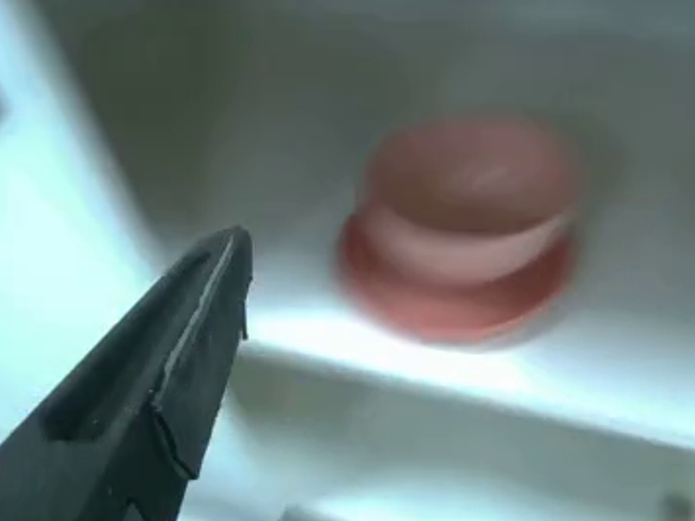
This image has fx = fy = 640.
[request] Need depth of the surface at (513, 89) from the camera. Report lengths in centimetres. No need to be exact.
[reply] ~66cm
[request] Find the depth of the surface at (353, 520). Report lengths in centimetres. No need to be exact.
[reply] ~64cm
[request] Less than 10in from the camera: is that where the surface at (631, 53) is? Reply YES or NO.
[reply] NO
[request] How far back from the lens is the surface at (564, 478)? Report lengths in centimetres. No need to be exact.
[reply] ~63cm
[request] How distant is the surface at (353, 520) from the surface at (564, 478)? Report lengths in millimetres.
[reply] ~220mm
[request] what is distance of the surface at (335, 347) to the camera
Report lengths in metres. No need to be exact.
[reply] ~0.43m
